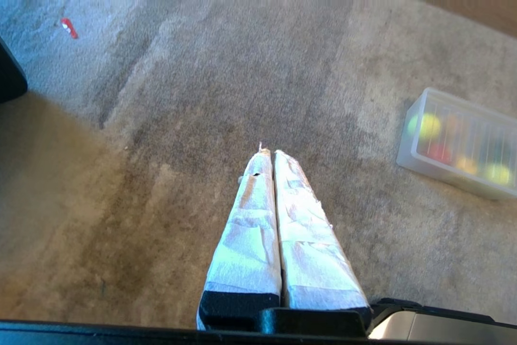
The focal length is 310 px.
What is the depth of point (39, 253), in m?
0.61
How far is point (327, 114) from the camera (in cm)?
75.2
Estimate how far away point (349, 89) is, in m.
0.78
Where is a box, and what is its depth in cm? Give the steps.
Position in the image: (453, 177)
Edge pixels: (457, 187), (486, 108)
Apparent size = √((486 - 457)² + (187 - 108)²) = 84 px
Physical size ≈ 19.7 cm
Distance from the camera = focal length × physical size / apparent size = 310 × 19.7 / 84 = 72.7 cm
